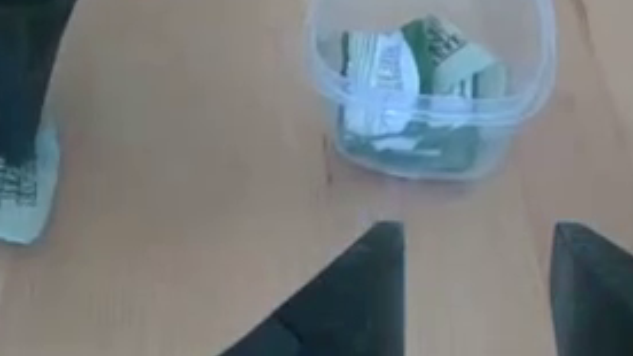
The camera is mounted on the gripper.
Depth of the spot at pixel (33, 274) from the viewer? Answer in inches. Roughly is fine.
That's 11 inches.
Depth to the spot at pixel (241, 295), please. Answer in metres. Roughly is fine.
The camera is 0.26 metres from the spot at pixel (241, 295).
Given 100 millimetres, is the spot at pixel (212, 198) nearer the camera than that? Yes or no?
no
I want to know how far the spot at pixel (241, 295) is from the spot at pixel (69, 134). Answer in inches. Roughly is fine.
approx 4 inches
